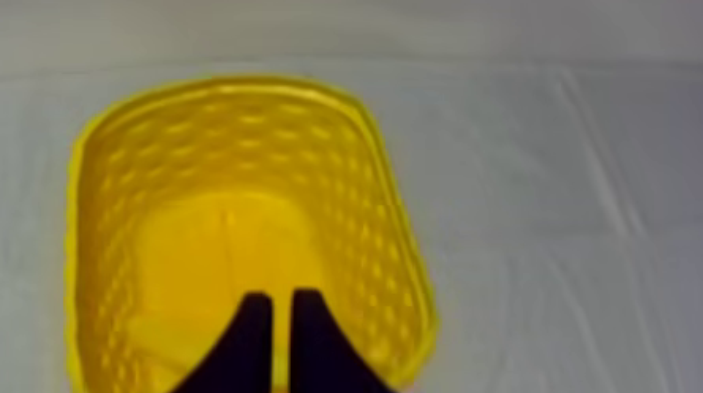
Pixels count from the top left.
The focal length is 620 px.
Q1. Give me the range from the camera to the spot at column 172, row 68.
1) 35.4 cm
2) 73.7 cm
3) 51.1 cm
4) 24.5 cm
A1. 3

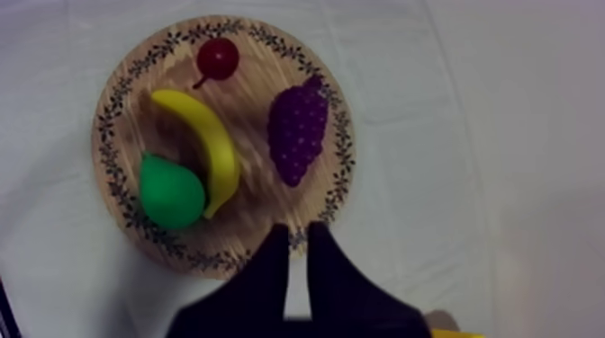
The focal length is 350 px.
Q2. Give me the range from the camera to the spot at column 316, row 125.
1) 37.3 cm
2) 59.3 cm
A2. 1

